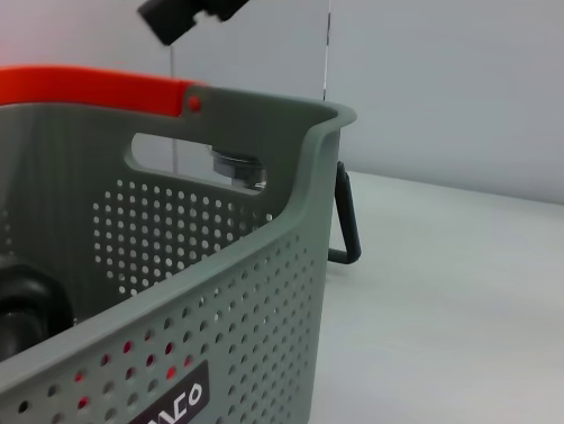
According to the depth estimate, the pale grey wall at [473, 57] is 869 millimeters from the camera.
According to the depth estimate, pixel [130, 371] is 230 millimeters from the camera.
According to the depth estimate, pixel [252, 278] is 291 millimeters from the camera.
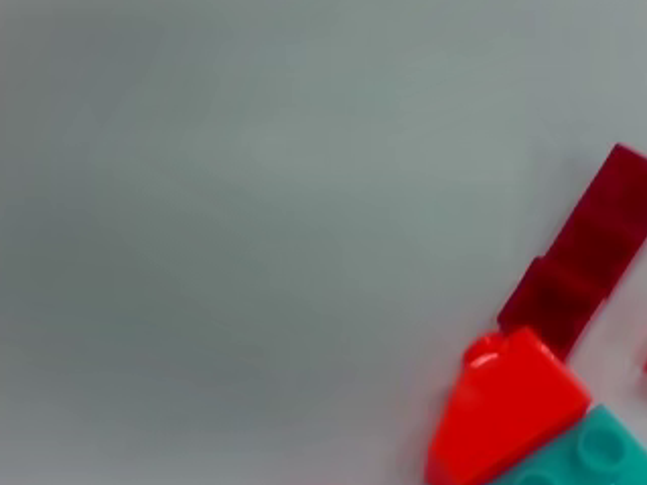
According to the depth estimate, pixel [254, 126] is 278 millimeters from the camera.
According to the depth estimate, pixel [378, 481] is 236 millimeters from the camera.
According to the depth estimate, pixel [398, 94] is 283 millimeters from the camera.
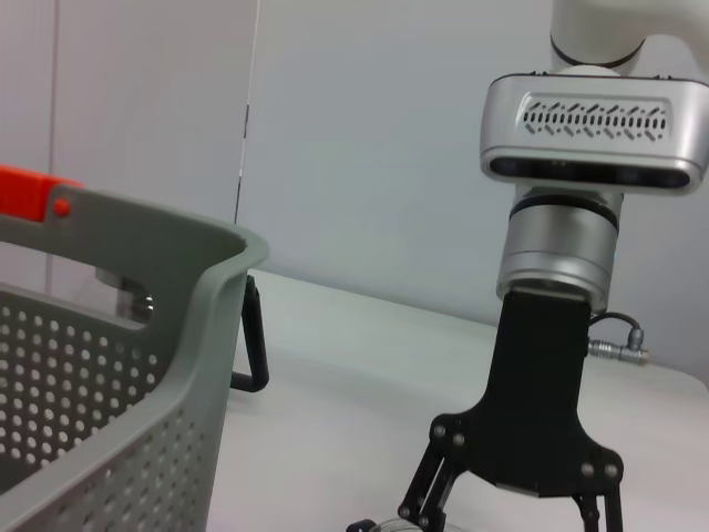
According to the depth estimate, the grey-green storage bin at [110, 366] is 342 millimeters from the camera.
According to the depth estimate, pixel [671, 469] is 552 millimeters from the camera.
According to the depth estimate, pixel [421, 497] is 339 millimeters from the camera.
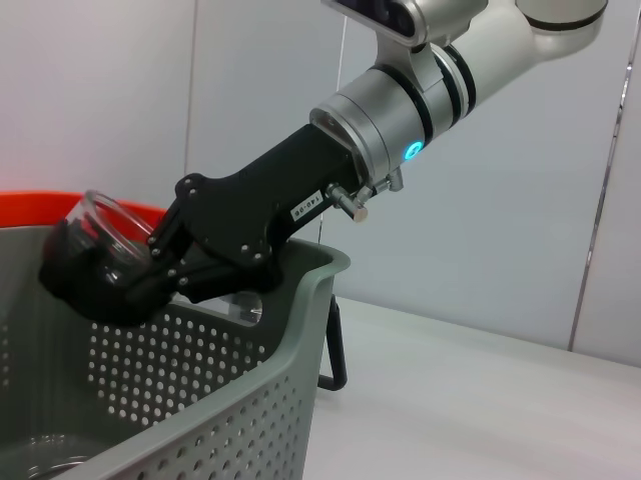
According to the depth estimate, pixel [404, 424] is 561 millimeters from the camera.
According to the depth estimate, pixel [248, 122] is 803 millimeters from the camera.
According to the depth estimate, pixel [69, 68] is 460 millimeters from the camera.
